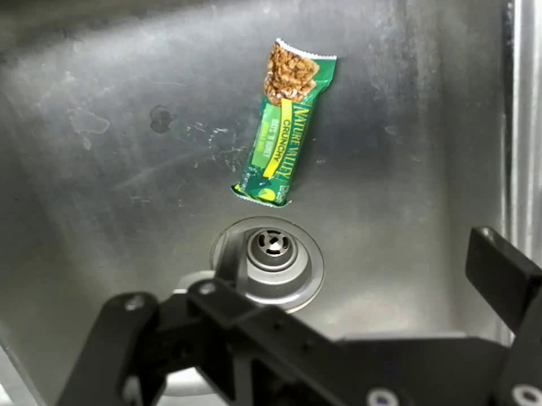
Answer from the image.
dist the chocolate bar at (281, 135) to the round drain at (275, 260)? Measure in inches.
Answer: approx. 6.5 inches
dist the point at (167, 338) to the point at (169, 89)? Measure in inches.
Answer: approx. 10.9 inches
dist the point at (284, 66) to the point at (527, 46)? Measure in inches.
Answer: approx. 6.6 inches
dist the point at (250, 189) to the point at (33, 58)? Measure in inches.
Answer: approx. 8.1 inches
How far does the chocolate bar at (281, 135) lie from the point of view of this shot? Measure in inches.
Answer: approx. 12.8 inches
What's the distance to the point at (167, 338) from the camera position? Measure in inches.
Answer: approx. 4.2 inches
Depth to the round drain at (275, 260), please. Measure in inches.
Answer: approx. 17.5 inches
